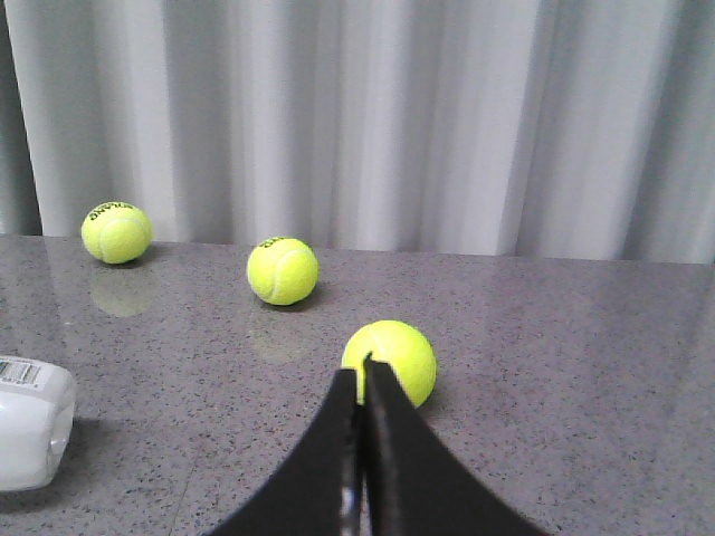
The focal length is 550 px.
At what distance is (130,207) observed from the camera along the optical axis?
0.60 meters

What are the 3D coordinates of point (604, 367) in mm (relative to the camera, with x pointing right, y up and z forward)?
(215, -97, 474)

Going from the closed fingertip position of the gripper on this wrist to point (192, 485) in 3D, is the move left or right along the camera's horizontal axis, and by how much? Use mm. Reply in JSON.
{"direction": "left", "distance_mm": 99}

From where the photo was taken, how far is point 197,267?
615 millimetres

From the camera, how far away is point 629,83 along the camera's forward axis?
62.6 centimetres

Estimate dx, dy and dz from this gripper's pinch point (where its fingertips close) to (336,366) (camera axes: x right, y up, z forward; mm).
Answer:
(-17, -60, 335)

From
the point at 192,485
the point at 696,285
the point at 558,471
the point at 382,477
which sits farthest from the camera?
the point at 696,285

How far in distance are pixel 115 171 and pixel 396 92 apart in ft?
1.16

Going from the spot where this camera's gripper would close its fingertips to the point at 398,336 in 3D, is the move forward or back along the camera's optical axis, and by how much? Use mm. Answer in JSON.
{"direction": "forward", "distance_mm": 264}

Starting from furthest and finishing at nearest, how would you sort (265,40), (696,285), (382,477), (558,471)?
(696,285) > (265,40) > (558,471) > (382,477)

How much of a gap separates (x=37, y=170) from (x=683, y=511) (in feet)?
2.30

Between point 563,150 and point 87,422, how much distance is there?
578 millimetres

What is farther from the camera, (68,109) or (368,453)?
(68,109)

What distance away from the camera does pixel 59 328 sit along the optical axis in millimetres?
481

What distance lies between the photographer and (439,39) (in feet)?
2.05

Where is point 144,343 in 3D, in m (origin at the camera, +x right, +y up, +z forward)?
(-0.177, -0.075, 0.468)

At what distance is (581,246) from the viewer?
0.71 m

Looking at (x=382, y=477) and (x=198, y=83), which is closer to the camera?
(x=382, y=477)

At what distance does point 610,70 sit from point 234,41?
1.397ft

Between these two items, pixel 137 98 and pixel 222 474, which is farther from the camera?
pixel 137 98

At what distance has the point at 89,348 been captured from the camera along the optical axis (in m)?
0.46

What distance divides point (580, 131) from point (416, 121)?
0.20 meters

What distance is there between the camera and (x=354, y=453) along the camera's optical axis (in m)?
0.09

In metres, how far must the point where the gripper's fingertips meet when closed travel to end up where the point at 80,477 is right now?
0.29

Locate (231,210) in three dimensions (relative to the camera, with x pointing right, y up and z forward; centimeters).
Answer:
(-15.8, 5.8, 71.2)

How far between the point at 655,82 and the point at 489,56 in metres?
0.19

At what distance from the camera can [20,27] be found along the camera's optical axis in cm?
58.4
